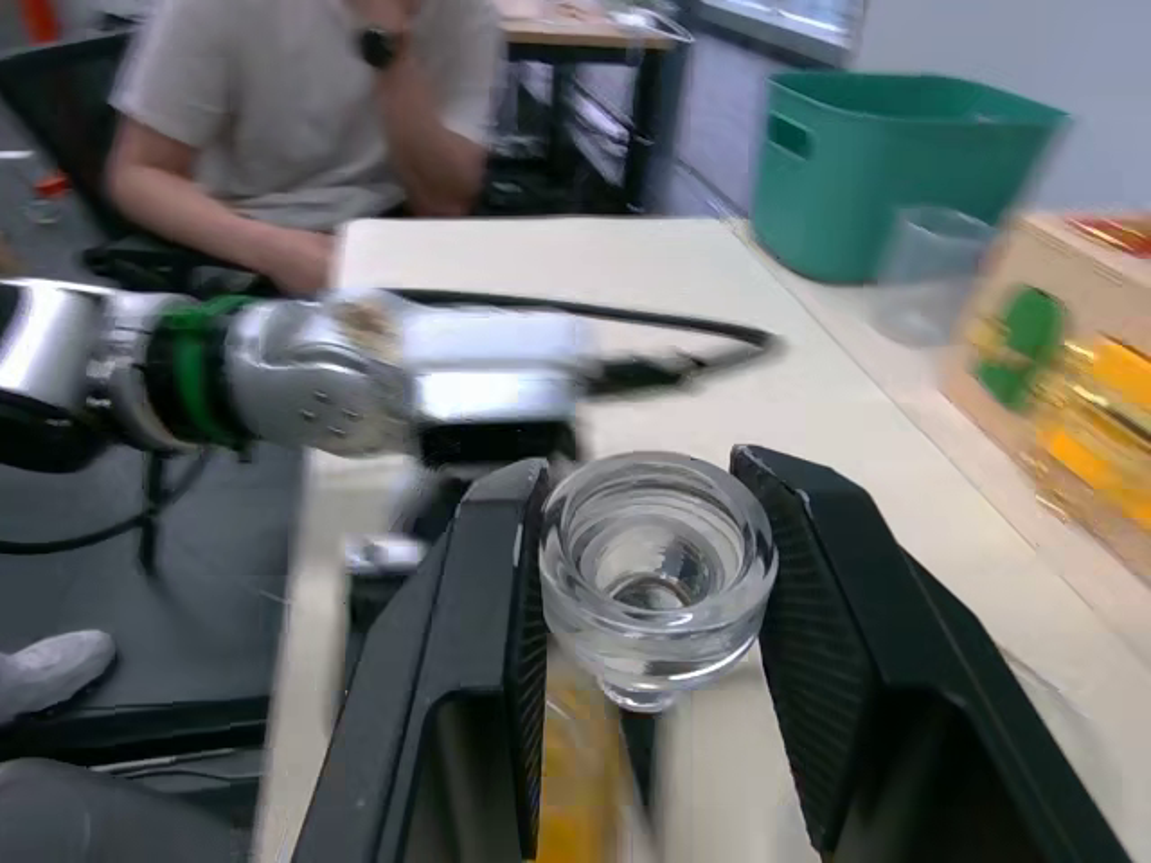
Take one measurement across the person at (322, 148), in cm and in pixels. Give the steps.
Real size ≈ 45.6 cm
Edge pixels: (112, 148), (486, 148)
Size in the image = 486 − 112 = 374 px
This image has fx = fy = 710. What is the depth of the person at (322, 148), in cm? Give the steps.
Distance = focal length × real size ÷ size in the image = 710 × 45.6 ÷ 374 = 86.6 cm
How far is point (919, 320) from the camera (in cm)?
54.6
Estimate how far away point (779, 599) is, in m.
0.080
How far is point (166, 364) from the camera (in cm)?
25.7
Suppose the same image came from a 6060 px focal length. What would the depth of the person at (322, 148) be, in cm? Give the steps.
Distance = focal length × real size ÷ size in the image = 6060 × 45.6 ÷ 374 = 738.9 cm
